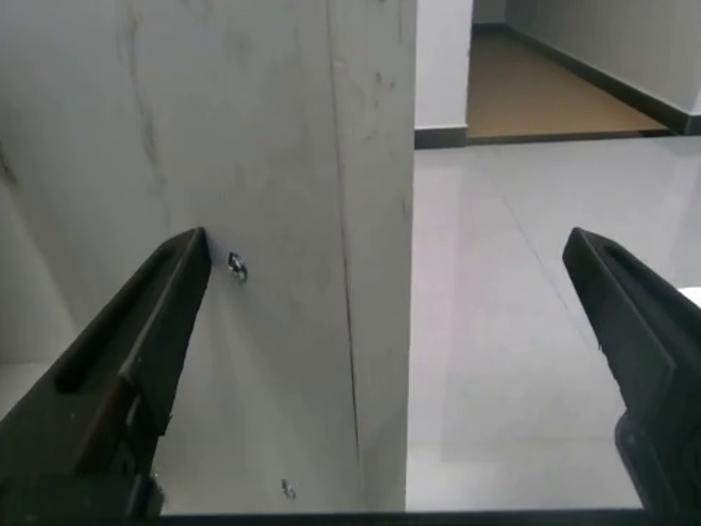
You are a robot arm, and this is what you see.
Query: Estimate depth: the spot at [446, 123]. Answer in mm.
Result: 1766 millimeters
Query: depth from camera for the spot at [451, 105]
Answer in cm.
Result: 175.8 centimeters
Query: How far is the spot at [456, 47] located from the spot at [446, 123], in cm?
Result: 25.8 centimeters
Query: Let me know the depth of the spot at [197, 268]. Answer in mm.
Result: 111 millimeters
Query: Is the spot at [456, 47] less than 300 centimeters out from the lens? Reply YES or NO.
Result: YES
